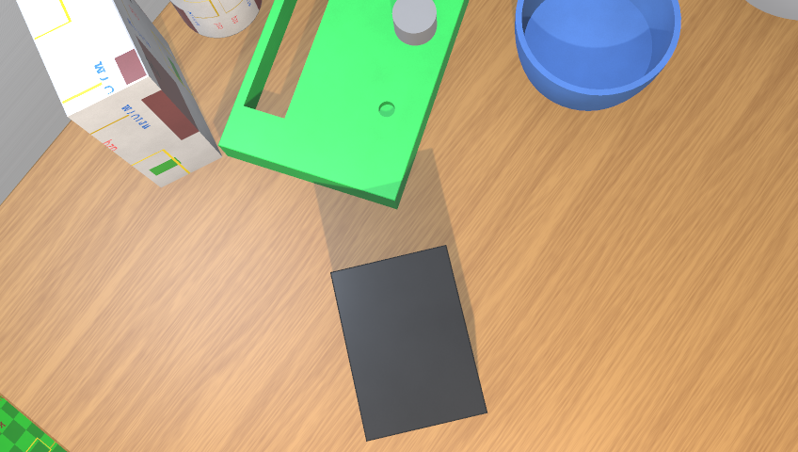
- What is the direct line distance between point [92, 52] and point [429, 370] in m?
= 0.266
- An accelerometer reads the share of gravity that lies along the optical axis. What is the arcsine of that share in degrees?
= 78
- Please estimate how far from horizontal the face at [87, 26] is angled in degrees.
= 0
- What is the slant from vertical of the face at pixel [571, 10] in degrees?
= 90
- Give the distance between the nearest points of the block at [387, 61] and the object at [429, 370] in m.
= 0.051
